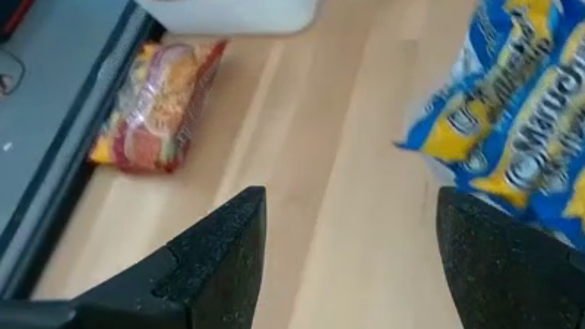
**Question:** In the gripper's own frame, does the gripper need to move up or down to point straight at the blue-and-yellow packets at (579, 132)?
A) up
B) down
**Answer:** B)

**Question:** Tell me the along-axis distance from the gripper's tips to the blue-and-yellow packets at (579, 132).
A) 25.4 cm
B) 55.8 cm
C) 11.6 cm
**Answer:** C)

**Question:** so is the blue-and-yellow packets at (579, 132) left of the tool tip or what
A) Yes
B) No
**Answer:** B)

